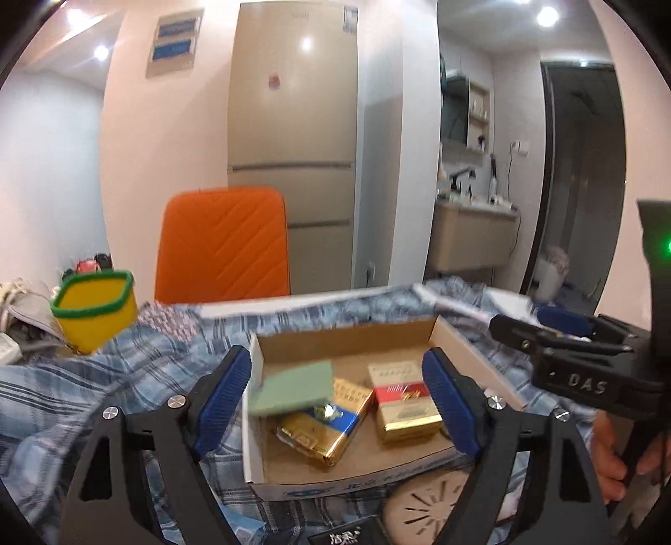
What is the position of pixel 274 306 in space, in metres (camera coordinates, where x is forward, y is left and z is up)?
(0.419, 0.100, -0.044)

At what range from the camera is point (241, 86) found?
717 mm

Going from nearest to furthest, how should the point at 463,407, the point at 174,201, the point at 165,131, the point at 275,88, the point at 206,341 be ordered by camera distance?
1. the point at 463,407
2. the point at 206,341
3. the point at 174,201
4. the point at 275,88
5. the point at 165,131

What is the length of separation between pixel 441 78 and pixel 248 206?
1.341m

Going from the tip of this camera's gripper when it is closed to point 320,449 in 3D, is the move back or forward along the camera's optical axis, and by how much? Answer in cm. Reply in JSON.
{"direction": "forward", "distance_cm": 4.0}

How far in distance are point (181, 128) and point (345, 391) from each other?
1542 mm

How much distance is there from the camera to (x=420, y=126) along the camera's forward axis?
1.053 metres

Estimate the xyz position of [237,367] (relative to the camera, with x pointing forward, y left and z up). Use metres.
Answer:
(0.101, 0.041, -0.038)

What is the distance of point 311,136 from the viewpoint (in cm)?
88.5

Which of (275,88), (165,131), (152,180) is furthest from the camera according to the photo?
(152,180)

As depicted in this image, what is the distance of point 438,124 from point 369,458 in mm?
1396

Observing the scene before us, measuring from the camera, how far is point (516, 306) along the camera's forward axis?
438mm

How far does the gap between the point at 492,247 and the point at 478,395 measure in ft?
5.817

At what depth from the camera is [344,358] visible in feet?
1.001

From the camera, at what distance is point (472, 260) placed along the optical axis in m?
1.496

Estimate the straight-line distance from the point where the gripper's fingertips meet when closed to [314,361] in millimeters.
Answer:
186

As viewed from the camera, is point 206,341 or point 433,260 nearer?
point 206,341

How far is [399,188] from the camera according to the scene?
1.162m

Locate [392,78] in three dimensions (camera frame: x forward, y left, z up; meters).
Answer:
(1.000, -0.298, 1.037)

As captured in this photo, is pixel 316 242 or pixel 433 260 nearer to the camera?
pixel 316 242

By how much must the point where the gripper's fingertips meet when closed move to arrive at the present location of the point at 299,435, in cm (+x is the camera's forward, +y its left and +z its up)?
(5.1, 2.8, -9.2)

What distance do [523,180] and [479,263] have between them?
2.694 feet

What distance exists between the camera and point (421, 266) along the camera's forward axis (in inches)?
54.63

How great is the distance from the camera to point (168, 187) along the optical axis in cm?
118.9

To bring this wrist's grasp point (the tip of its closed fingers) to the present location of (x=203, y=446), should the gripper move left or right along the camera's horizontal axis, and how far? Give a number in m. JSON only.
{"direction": "left", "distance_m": 0.042}

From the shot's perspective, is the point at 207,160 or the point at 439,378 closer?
the point at 439,378

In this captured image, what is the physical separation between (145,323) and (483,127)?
2.330m
